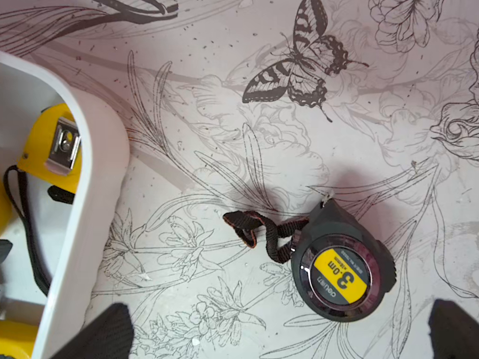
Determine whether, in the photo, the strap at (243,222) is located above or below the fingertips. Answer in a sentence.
In the photo, the strap at (243,222) is above the fingertips.
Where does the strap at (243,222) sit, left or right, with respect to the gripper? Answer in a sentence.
With respect to the fingers, the strap at (243,222) is located on the left.
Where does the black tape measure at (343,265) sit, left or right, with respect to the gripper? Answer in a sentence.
With respect to the fingers, the black tape measure at (343,265) is located on the right.
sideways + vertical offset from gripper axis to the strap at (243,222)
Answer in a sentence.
The sideways and vertical offset from the gripper's axis to the strap at (243,222) is 0.026 meters to the left and 0.050 meters down.
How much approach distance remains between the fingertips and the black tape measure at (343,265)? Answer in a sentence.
Along the tool axis, the black tape measure at (343,265) sits beyond the tool tip by 0.080 meters.
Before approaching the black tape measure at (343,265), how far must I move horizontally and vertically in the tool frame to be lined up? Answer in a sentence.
Aligning the claw with the black tape measure at (343,265) in gripper coordinates takes 0.037 meters to the right and 0.062 meters down.
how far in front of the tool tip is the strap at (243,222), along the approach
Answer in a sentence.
The approach-axis offset between the TCP and the strap at (243,222) is 0.102 meters.
